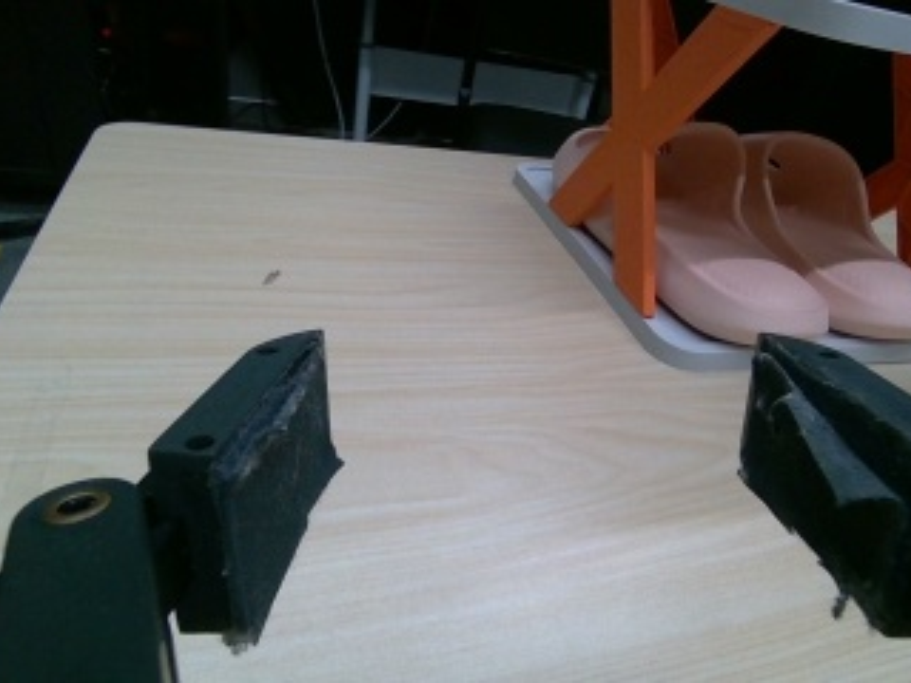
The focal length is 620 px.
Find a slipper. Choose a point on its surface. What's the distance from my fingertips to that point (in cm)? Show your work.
Where the fingertips would meet: at (539, 382), depth ≈ 11.4 cm
Slipper: at (807, 220), depth ≈ 41.2 cm
Ahead = object depth − fingertip depth = 41.2 − 11.4 = 29.8 cm
Right of the fingertips ≈ 20.5 cm
Down from the fingertips ≈ -8.9 cm
Straight-line distance = √(ahead² + right² + down²) = √(29.8² + 20.5² + (-8.9)²) = 37.2 cm
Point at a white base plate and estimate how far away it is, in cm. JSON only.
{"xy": [676, 345], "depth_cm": 32.0}
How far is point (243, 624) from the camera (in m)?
0.071
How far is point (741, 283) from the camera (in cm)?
32.7
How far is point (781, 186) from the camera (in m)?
0.421
